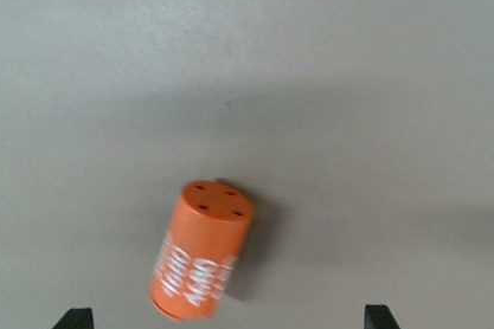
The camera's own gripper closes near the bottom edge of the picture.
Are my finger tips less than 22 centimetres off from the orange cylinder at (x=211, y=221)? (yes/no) yes
